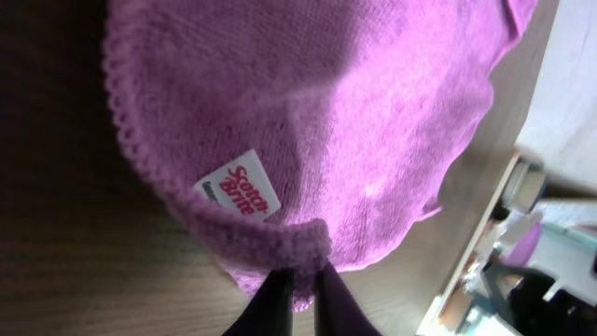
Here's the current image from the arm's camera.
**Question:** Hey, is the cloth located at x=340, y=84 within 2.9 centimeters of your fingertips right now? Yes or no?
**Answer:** no

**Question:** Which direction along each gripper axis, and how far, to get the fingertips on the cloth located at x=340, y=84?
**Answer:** right: 1.4 centimeters / up: 5.2 centimeters / forward: 3.6 centimeters

